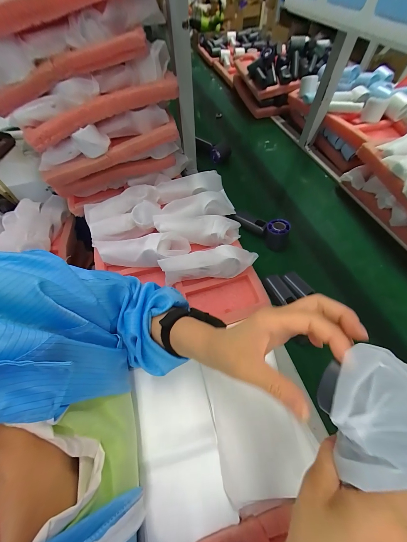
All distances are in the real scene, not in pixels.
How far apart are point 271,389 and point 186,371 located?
22.7 centimetres

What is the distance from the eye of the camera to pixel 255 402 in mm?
316

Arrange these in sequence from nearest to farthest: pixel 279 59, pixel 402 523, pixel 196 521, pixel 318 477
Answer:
pixel 402 523
pixel 318 477
pixel 196 521
pixel 279 59

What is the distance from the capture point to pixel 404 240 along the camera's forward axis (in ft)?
1.696

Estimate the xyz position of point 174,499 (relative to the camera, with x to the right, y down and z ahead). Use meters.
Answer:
(-0.038, 0.299, 0.270)

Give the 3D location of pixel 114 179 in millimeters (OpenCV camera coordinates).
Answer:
(-247, -254, 569)

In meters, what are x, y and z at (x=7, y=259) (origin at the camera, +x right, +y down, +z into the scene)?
(-0.202, -0.012, 0.212)

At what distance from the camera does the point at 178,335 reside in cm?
26.6

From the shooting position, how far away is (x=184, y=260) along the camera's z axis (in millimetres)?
406

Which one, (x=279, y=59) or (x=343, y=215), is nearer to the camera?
(x=343, y=215)

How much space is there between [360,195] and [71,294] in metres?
0.743

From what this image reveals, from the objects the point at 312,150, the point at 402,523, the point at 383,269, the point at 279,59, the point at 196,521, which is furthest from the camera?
the point at 279,59

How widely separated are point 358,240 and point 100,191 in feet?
2.603

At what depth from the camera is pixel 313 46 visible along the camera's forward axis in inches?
32.54

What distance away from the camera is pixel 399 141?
51.8cm

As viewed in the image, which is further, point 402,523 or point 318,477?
point 318,477

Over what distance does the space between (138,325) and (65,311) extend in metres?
0.097

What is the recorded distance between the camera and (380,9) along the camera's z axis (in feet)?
0.368

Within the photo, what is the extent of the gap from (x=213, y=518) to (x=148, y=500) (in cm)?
8.6

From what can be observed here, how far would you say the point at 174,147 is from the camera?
528mm

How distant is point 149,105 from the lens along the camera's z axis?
0.433 m

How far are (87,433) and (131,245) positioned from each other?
1.085ft

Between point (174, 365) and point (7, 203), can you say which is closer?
point (174, 365)
